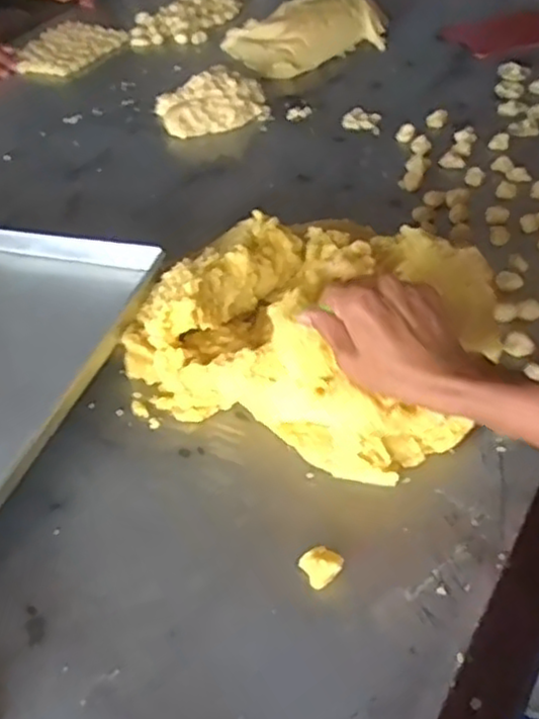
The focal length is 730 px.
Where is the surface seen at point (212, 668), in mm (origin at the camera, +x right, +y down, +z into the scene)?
(-38, 203, 486)

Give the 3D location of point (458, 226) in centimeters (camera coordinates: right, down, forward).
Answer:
(19.6, -13.9, 75.9)

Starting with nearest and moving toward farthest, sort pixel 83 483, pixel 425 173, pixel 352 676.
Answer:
pixel 352 676
pixel 83 483
pixel 425 173

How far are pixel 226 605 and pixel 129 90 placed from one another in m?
0.823

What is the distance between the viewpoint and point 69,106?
1.063 m

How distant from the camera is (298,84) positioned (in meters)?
1.056

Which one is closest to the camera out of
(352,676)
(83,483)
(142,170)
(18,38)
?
(352,676)

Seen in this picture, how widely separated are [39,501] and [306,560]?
22.2cm

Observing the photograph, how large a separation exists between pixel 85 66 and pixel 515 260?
79.3 centimetres

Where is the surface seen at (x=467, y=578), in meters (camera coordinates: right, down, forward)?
(0.134, 0.149, 0.507)

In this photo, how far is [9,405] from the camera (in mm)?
662

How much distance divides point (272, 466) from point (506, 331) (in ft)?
0.809

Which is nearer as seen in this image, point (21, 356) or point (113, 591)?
point (113, 591)

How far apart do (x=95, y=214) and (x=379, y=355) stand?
50.5cm

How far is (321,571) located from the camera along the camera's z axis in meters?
0.513

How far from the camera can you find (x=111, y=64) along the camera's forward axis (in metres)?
1.160

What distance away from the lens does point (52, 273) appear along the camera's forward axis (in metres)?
0.741

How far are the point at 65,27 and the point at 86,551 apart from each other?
100.4cm

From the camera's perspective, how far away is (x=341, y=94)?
1.021 metres

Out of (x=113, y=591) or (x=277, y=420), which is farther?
(x=277, y=420)

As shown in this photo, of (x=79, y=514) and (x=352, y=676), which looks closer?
(x=352, y=676)

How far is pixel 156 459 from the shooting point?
2.003ft

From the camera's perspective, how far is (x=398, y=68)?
1080mm
